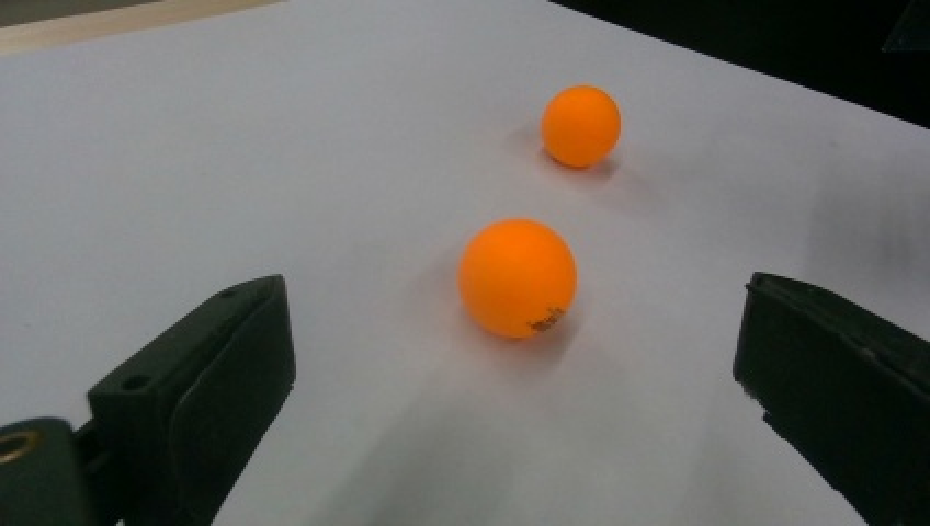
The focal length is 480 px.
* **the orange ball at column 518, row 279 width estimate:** 3.7 cm
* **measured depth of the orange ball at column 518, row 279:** 14.5 cm
